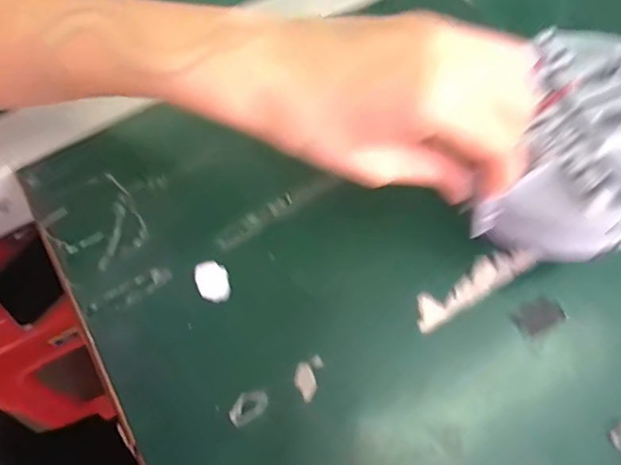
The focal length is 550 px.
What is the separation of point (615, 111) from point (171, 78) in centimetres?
19.8

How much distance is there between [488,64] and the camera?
204 millimetres

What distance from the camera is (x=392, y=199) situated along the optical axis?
13.89 inches

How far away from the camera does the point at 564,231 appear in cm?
26.2

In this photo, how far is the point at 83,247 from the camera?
0.316 meters

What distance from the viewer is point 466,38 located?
204 mm

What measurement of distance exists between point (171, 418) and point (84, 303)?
9.1 cm

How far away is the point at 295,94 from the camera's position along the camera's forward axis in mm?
209

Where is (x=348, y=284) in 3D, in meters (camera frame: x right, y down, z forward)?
(0.025, 0.034, 0.361)

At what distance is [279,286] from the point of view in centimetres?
35.0

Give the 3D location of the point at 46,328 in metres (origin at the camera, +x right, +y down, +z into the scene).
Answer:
(-0.283, 0.103, 0.589)

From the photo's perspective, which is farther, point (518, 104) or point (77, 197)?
point (77, 197)

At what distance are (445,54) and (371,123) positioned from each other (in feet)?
0.116

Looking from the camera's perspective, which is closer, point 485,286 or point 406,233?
point 485,286

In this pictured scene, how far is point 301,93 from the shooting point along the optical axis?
0.208 m

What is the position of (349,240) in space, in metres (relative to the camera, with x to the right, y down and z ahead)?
(0.025, 0.005, 0.355)

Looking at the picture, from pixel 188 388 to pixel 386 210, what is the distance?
6.56 inches

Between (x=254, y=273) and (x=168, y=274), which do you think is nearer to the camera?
(x=168, y=274)

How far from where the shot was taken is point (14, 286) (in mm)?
564

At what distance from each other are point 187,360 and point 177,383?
1.5 cm

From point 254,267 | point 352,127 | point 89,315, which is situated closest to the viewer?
point 352,127

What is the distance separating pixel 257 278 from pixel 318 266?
1.60 inches

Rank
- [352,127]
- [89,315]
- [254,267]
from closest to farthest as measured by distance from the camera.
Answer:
[352,127] → [89,315] → [254,267]
